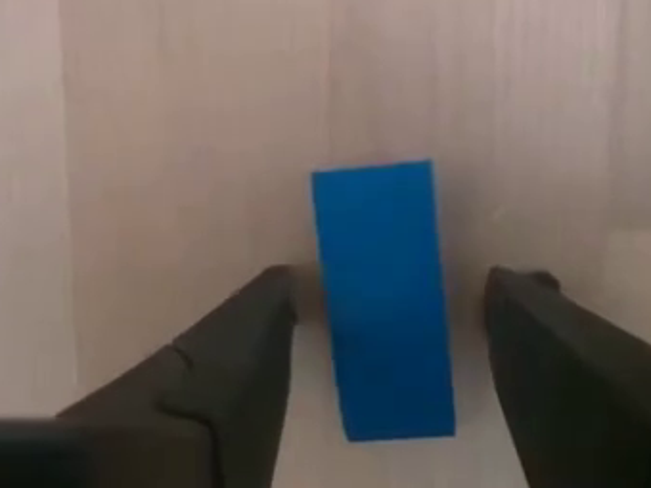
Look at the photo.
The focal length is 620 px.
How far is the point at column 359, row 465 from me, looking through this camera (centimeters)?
~10.4 centimeters
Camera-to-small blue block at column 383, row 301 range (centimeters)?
~9.1 centimeters
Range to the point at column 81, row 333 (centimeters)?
~10.4 centimeters
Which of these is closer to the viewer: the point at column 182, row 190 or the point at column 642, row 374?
the point at column 642, row 374
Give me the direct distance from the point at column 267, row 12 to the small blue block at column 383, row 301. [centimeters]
~4.5 centimeters
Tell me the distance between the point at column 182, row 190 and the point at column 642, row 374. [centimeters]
~6.7 centimeters
